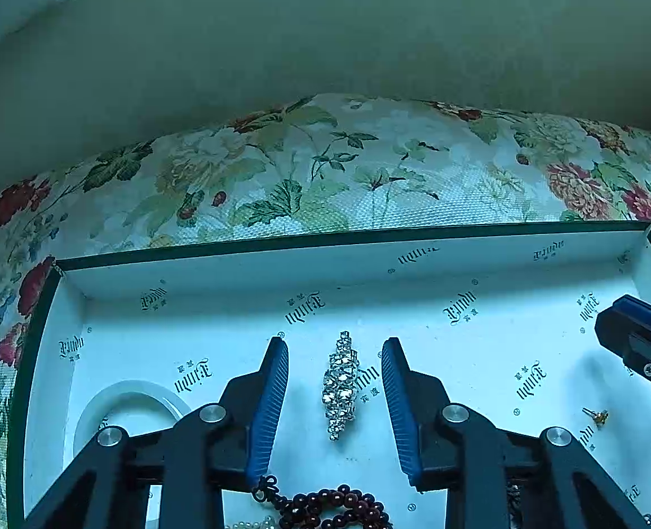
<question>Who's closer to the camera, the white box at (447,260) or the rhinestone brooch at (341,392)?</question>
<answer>The rhinestone brooch</answer>
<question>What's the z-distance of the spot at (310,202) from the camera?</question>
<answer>19.7cm</answer>
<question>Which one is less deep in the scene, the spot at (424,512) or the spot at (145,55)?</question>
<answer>The spot at (424,512)</answer>
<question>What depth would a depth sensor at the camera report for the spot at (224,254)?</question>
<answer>13.9cm</answer>
